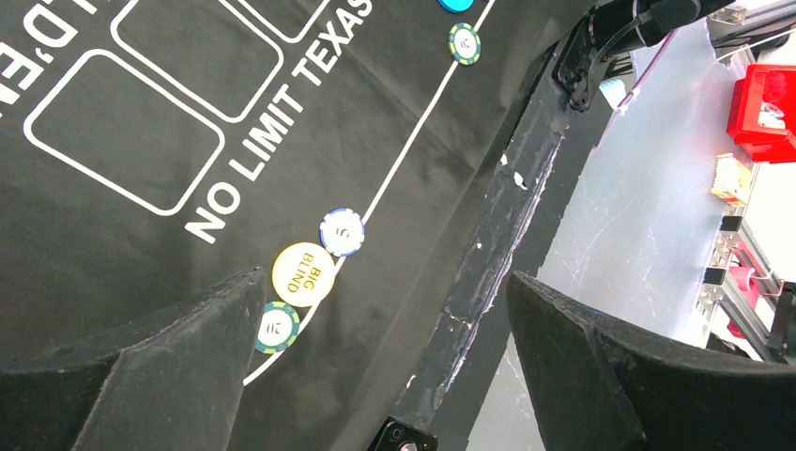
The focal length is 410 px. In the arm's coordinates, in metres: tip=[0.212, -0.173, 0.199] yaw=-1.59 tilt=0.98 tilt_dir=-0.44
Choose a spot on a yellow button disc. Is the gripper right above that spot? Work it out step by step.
Yellow button disc: at (303, 274)
Where the gripper would land: (258, 248)
Offset right in the image: about 0.035 m
Offset up in the image: about -0.021 m
Image right, in the arm's axes = (cos(yaw), sin(yaw)) = (cos(-1.59), sin(-1.59)) = (-0.019, -1.000)
Image up, in the arm's axes = (-sin(yaw), cos(yaw)) = (1.000, -0.019)
Move = offset right * image right + offset up * image up = 0.035 * (-0.019, -1.000) + (-0.021) * (1.000, -0.019) = (-0.022, -0.035) m
Target = tip + move = (0.212, -0.173) + (-0.022, -0.035) = (0.190, -0.208) m
Length of the move = sqrt((-0.022)^2 + (-0.035)^2) = 0.041 m
Lined up (within 0.02 m)? 0.041 >= 0.02, so no
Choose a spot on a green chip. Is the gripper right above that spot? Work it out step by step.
Green chip: at (280, 326)
Where the gripper would land: (258, 248)
Offset right in the image: about 0.016 m
Offset up in the image: about -0.061 m
Image right, in the arm's axes = (cos(yaw), sin(yaw)) = (cos(-1.59), sin(-1.59)) = (-0.019, -1.000)
Image up, in the arm's axes = (-sin(yaw), cos(yaw)) = (1.000, -0.019)
Move = offset right * image right + offset up * image up = 0.016 * (-0.019, -1.000) + (-0.061) * (1.000, -0.019) = (-0.061, -0.015) m
Target = tip + move = (0.212, -0.173) + (-0.061, -0.015) = (0.151, -0.188) m
Length of the move = sqrt((-0.061)^2 + (-0.015)^2) = 0.063 m
Lined up (within 0.02 m)? 0.063 >= 0.02, so no
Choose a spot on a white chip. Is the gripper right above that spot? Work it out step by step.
White chip: at (342, 232)
Where the gripper would land: (258, 248)
Offset right in the image: about 0.069 m
Offset up in the image: about 0.011 m
Image right, in the arm's axes = (cos(yaw), sin(yaw)) = (cos(-1.59), sin(-1.59)) = (-0.019, -1.000)
Image up, in the arm's axes = (-sin(yaw), cos(yaw)) = (1.000, -0.019)
Move = offset right * image right + offset up * image up = 0.069 * (-0.019, -1.000) + 0.011 * (1.000, -0.019) = (0.010, -0.069) m
Target = tip + move = (0.212, -0.173) + (0.010, -0.069) = (0.222, -0.242) m
Length of the move = sqrt(0.010^2 + (-0.069)^2) = 0.070 m
Lined up (within 0.02 m)? 0.070 >= 0.02, so no
